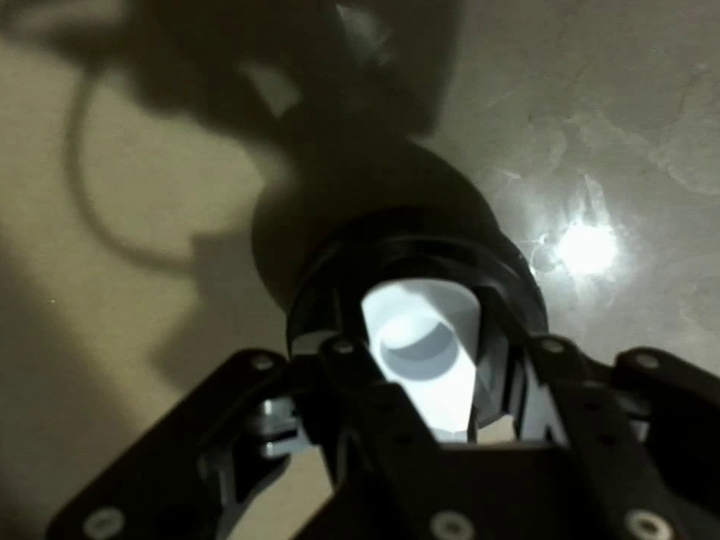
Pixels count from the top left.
> How far from the camera would you say the black lid seen at 421,252 is? Use a full sentence.
Relative to the camera, the black lid seen at 421,252 sits at a depth of 17.7 cm.
> How far from the camera would you say the spot at pixel 600,290 is? Use a full sentence.
Relative to the camera, the spot at pixel 600,290 sits at a depth of 23.6 cm.
> How far from the camera would you say the spot at pixel 216,400 is? Use a full sentence.
Relative to the camera, the spot at pixel 216,400 sits at a depth of 10.4 cm.
> How far from the camera would you say the spot at pixel 199,96 is? Use a full sentence.
Relative to the camera, the spot at pixel 199,96 sits at a depth of 20.4 cm.
> How far from the camera would you say the spot at pixel 148,184 is? Use a full sentence.
Relative to the camera, the spot at pixel 148,184 sits at a depth of 22.1 cm.
> How far from the camera would you say the spot at pixel 494,309 is? Use a full sentence.
Relative to the camera, the spot at pixel 494,309 sits at a depth of 15.7 cm.
> Checking: how far is the spot at pixel 307,34 from the spot at pixel 199,96? Use a full sentence.
The straight-line distance between the spot at pixel 307,34 and the spot at pixel 199,96 is 4.7 cm.
> What's the distance from my viewpoint to the spot at pixel 673,301? Use a full sentence.
The camera depth at the spot at pixel 673,301 is 23.8 cm.
